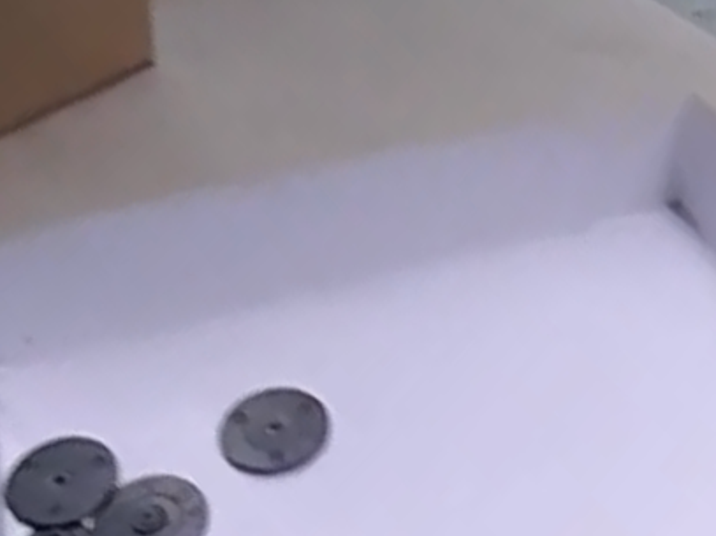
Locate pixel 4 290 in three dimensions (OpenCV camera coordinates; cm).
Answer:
(-8.8, 0.6, 32.0)

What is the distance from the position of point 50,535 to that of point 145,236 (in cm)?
7.7

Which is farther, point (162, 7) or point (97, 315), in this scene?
point (162, 7)

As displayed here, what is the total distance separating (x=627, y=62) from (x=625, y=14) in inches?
1.43

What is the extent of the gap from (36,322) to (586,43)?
7.83 inches

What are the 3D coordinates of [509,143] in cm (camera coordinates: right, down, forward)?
(4.3, -3.5, 35.7)

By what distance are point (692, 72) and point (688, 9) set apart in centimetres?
5.5

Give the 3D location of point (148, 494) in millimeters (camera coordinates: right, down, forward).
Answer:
(-50, 55, 307)

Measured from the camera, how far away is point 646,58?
403 millimetres

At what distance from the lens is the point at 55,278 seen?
324 millimetres

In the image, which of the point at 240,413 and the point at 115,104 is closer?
the point at 240,413

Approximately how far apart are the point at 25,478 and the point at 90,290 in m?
0.051

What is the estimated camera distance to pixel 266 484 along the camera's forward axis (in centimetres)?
31.2

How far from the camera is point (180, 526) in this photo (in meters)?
0.300

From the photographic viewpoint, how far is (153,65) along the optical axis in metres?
0.443

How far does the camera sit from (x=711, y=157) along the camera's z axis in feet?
1.157

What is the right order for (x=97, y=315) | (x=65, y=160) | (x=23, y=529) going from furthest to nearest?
(x=65, y=160) → (x=97, y=315) → (x=23, y=529)

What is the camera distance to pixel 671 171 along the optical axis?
36.1cm

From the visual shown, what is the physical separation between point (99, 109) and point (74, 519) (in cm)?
16.8

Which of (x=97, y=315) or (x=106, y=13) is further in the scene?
(x=106, y=13)

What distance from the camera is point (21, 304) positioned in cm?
32.4

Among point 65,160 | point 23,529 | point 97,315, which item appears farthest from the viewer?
point 65,160

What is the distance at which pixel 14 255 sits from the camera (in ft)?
1.042
